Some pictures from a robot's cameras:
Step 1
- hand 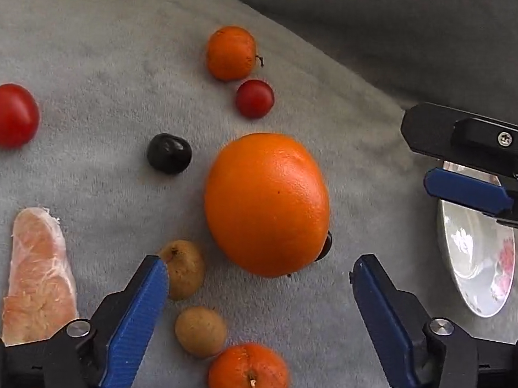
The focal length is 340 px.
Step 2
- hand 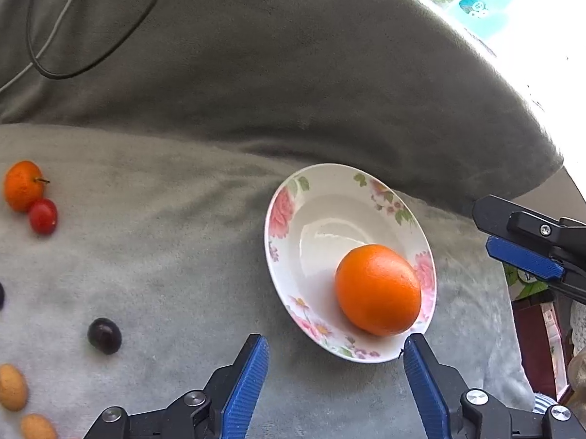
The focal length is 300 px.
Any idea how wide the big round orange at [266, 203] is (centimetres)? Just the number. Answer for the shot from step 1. 6.1
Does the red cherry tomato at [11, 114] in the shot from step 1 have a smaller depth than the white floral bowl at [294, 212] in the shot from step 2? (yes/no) yes
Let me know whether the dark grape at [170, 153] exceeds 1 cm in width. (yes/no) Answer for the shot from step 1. yes
